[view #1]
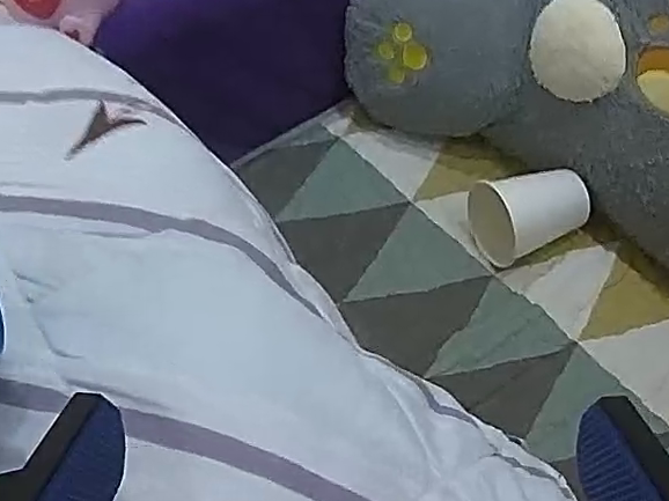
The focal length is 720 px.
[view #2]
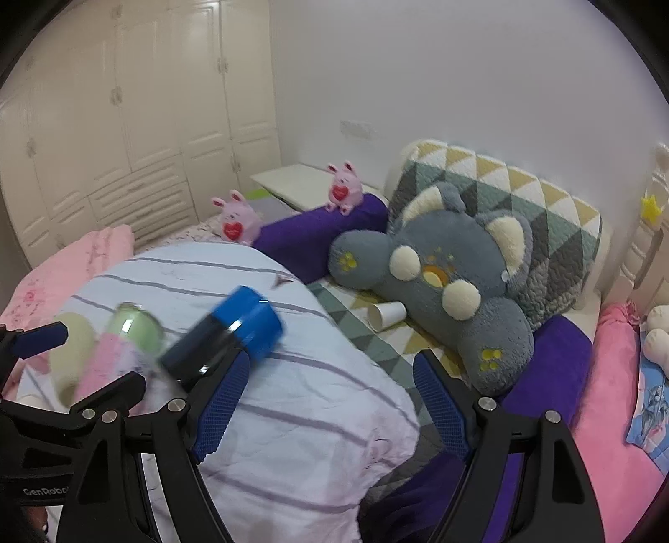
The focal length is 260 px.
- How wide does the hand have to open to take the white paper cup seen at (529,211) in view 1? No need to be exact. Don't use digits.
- Six centimetres
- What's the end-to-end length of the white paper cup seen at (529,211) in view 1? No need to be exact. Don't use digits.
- Eleven centimetres
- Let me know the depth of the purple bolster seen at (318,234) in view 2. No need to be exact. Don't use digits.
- Seventy-four centimetres
